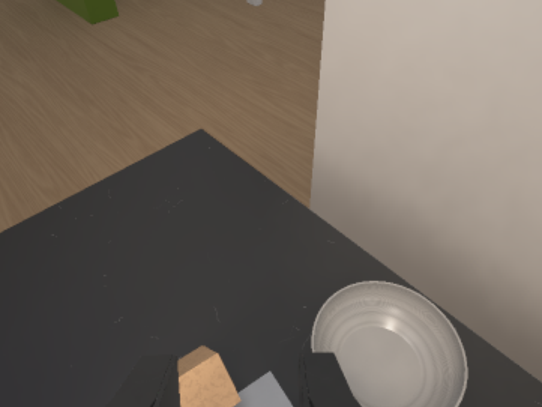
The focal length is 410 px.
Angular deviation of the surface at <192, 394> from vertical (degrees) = 59°
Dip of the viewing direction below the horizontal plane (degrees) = 48°
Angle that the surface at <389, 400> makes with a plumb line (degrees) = 88°
